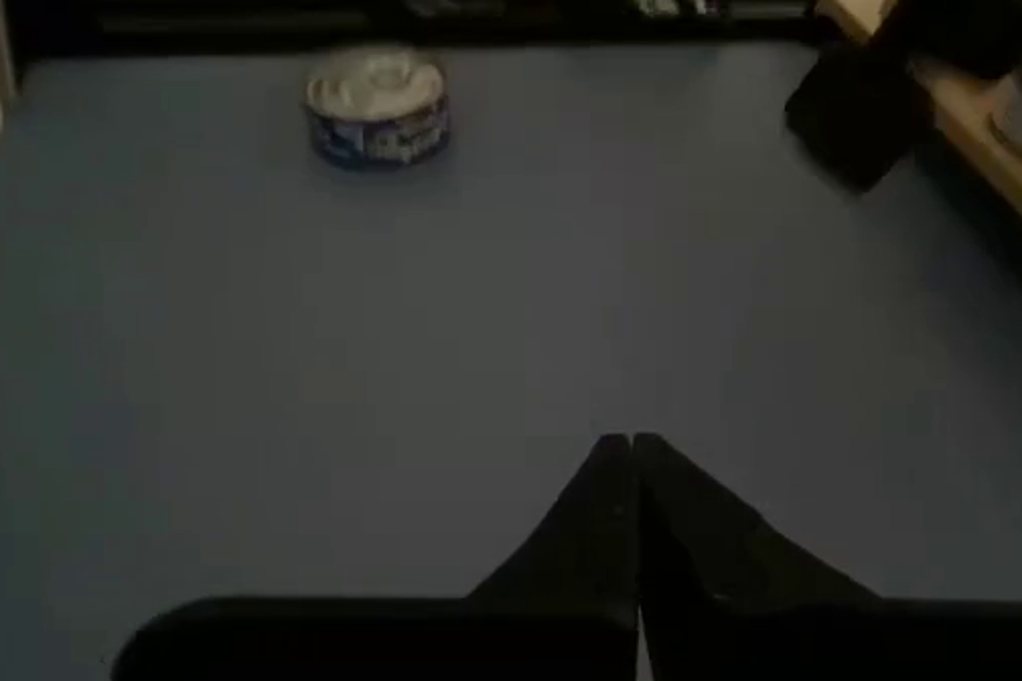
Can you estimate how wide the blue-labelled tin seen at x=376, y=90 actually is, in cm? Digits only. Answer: 7.5
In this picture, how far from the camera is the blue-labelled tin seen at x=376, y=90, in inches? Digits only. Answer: 14.5
